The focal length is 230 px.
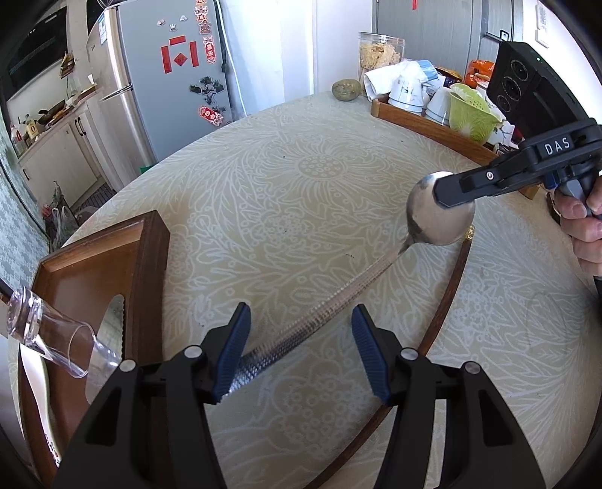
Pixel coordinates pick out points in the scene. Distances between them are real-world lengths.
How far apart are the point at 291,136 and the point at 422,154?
0.170m

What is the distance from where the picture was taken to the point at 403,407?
0.173 ft

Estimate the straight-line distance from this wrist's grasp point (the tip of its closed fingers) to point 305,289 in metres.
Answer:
0.015

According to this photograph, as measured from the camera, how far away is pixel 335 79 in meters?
0.836

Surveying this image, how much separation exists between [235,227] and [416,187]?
135 millimetres

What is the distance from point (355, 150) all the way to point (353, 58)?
1089mm

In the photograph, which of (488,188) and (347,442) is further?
(488,188)

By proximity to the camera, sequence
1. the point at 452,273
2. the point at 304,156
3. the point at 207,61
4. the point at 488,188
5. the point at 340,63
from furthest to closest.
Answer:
the point at 340,63 > the point at 207,61 > the point at 304,156 > the point at 452,273 > the point at 488,188

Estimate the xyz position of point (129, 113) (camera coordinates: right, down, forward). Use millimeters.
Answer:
(-502, -402, 458)

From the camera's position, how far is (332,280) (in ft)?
0.472

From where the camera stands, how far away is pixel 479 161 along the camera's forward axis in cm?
23.9

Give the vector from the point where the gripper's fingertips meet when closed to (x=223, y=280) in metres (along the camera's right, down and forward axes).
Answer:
(-0.050, -0.014, 0.016)

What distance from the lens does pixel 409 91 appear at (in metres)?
0.281

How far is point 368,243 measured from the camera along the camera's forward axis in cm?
16.1

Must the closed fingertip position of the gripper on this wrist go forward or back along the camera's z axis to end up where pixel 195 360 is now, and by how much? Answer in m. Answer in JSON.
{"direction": "back", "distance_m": 0.060}

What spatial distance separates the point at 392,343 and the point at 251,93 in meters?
0.925

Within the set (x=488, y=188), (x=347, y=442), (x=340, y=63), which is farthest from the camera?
(x=340, y=63)

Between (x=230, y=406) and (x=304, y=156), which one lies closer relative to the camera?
(x=230, y=406)

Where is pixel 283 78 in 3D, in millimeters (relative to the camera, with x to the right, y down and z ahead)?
(-52, -583, 630)

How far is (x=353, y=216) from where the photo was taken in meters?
0.178

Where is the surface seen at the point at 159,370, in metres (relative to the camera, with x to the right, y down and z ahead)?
(-0.053, 0.046, 0.068)

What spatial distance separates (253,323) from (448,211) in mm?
143

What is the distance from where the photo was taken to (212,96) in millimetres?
672

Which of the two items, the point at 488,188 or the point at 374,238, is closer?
the point at 488,188

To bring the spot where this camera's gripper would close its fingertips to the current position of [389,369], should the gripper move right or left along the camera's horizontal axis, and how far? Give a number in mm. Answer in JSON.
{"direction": "right", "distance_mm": 33}

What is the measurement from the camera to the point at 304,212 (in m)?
0.182

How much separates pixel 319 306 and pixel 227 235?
89 mm
